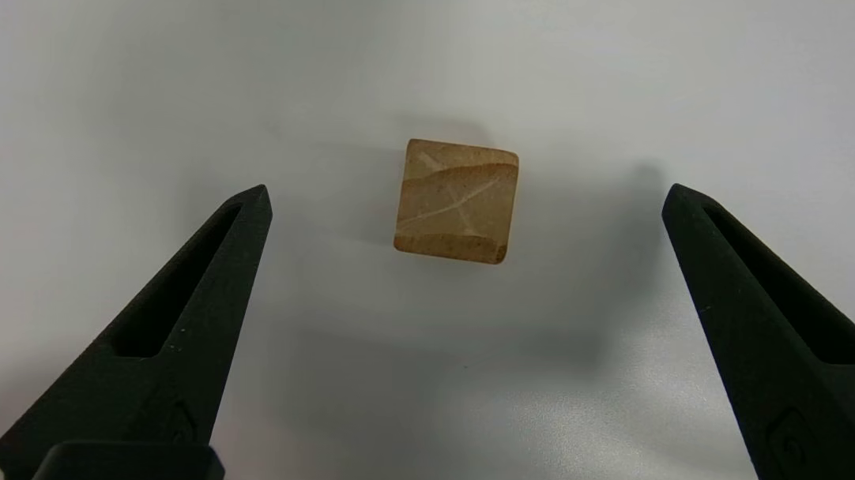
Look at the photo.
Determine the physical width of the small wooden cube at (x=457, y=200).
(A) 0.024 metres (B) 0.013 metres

A

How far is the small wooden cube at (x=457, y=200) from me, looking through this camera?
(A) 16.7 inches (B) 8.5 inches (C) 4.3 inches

C

